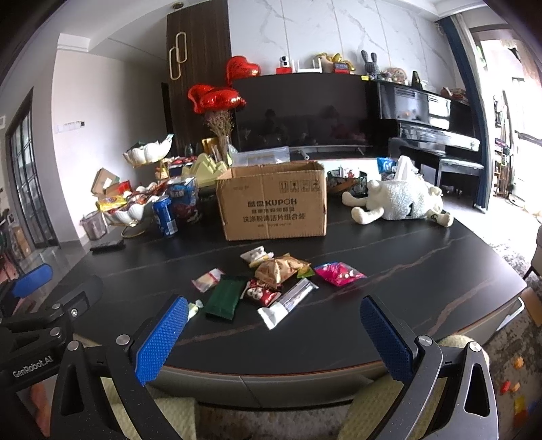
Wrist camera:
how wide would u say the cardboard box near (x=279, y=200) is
About 23.1 cm across.
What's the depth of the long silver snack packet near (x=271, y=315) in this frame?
That's 27.7 cm.
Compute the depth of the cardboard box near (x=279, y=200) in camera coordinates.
Maybe 43.3 cm.
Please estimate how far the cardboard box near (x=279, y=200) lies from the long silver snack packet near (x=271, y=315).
Roughly 24.1 cm.
